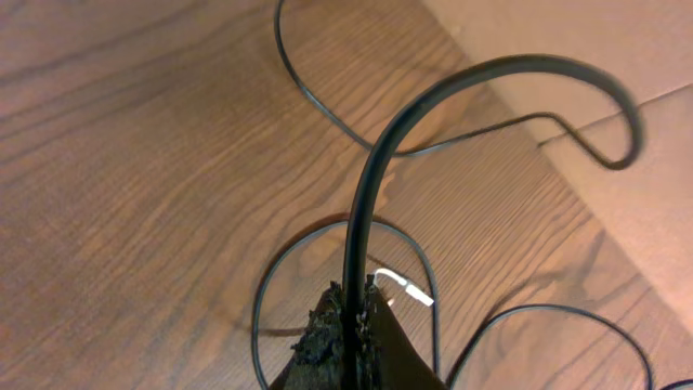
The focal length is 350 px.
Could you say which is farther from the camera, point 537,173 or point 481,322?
point 537,173

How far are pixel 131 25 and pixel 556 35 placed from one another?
36.1 cm

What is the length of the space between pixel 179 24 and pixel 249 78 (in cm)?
7.7

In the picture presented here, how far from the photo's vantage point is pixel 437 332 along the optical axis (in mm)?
308

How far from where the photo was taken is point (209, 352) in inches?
10.40

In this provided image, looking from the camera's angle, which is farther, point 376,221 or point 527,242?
point 527,242

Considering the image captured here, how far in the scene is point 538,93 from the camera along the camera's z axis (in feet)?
1.117

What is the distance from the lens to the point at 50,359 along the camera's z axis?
23.9 cm

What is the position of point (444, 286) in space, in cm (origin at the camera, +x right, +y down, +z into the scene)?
(9.3, 8.5, 32.1)

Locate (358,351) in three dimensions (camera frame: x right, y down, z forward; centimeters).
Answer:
(0.3, 3.0, 6.7)

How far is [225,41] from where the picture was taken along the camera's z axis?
0.316 metres

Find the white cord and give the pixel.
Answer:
(403, 286)

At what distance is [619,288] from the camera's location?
1.214 feet

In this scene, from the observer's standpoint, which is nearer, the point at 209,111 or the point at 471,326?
the point at 209,111

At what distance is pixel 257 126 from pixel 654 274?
0.430 metres

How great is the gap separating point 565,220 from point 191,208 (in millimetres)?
369

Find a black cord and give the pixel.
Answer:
(363, 206)

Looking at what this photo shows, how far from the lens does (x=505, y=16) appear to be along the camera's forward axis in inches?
12.60

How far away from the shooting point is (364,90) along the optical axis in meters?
0.341
